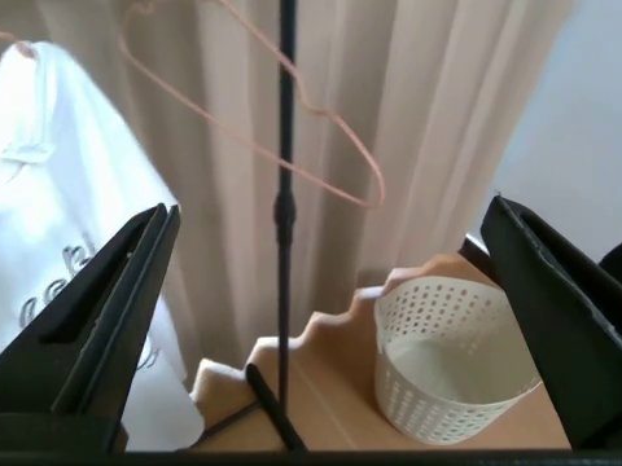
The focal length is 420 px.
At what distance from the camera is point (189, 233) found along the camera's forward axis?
2.913ft

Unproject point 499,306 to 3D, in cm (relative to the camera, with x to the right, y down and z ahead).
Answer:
(52.2, 20.3, 118.4)

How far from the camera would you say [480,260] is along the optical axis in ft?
5.51

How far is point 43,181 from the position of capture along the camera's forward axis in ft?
1.37

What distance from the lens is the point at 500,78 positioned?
45.22 inches

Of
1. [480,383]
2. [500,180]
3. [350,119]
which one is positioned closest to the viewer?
[350,119]

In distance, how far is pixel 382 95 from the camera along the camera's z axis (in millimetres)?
889

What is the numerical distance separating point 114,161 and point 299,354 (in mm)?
967

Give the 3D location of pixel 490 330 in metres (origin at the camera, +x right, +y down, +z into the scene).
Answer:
(0.518, 0.283, 1.234)

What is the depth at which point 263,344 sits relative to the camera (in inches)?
54.91

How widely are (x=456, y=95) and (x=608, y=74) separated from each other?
15.36 inches

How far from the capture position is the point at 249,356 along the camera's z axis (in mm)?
1334

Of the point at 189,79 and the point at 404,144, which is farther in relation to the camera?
the point at 404,144

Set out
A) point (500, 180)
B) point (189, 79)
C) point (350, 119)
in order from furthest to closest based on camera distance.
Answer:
point (500, 180) > point (350, 119) > point (189, 79)

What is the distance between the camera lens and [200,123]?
0.70 metres

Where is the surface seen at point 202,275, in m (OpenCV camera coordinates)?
(-0.256, 0.099, 0.998)

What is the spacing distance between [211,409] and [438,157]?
990 millimetres

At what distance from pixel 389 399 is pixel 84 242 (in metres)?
0.90

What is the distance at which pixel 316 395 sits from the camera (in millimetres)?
1288

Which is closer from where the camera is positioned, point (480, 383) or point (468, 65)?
point (468, 65)

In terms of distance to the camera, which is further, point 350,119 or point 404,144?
point 404,144

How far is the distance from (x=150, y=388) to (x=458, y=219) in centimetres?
124.1

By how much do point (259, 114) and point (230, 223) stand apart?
0.23m
